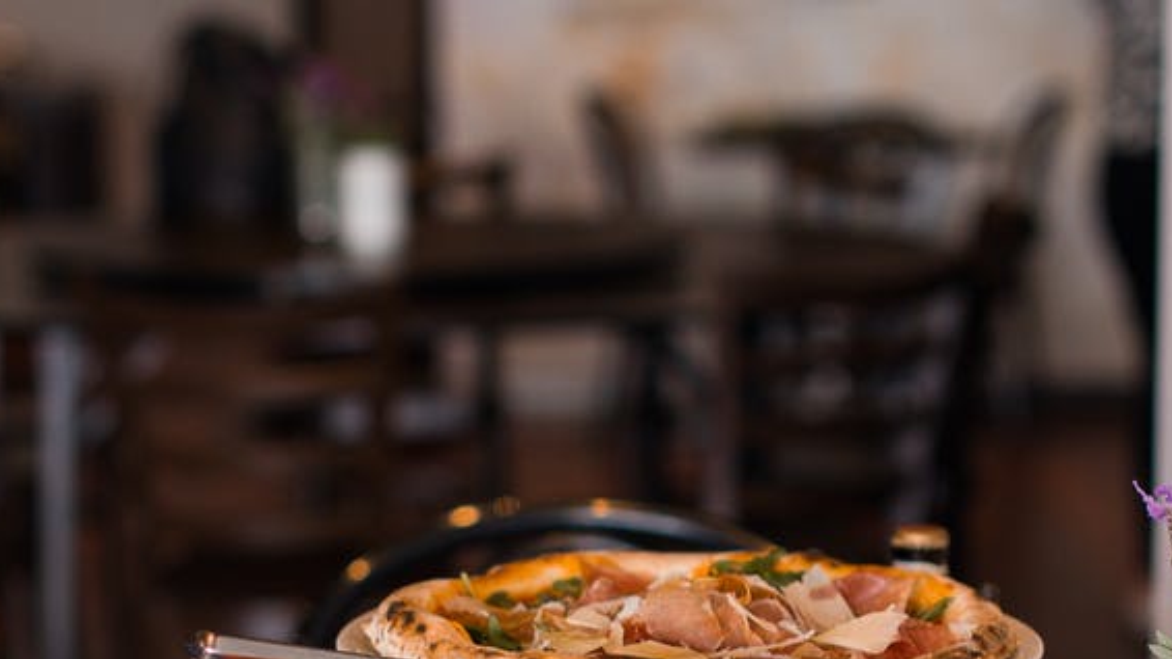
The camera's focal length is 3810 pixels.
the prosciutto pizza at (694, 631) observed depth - 179 cm
